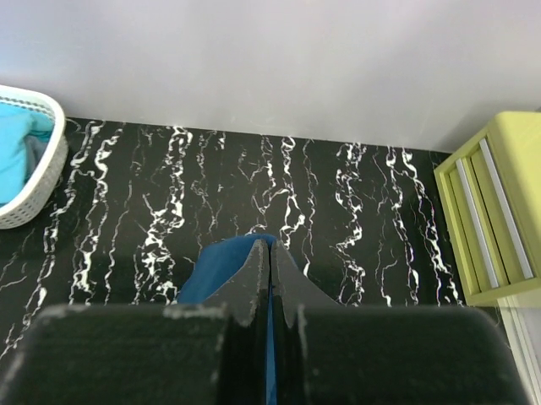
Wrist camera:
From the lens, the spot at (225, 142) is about 25.8 inches away.
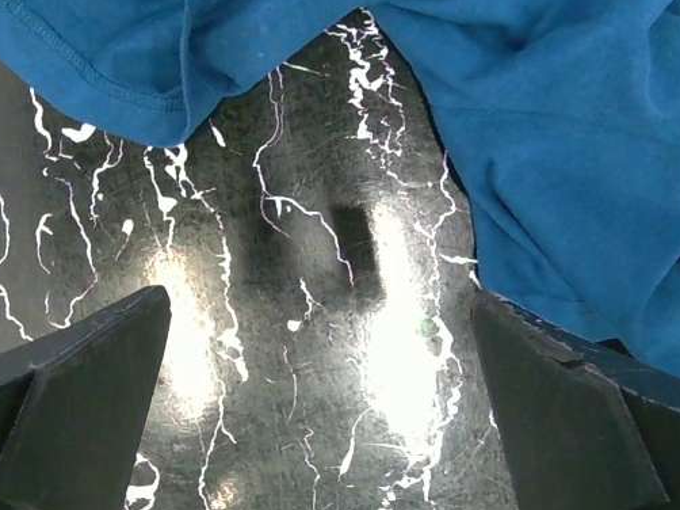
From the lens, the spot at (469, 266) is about 10.2 inches away.
